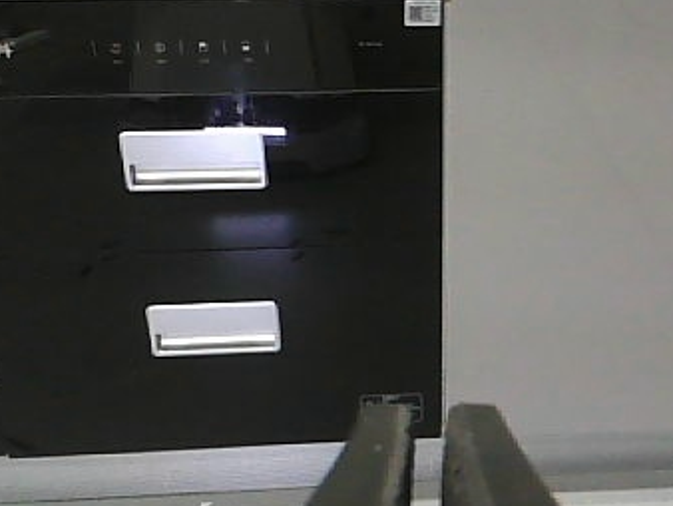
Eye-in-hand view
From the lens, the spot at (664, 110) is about 1.15 m away.
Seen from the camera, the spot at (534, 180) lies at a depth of 1.20 m.
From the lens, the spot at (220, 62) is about 1.14 m away.
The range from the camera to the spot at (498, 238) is 1.25 m.
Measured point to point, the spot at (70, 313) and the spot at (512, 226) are 0.58 m apart.
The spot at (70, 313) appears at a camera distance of 1.32 m.
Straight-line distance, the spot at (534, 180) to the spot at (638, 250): 0.17 m.
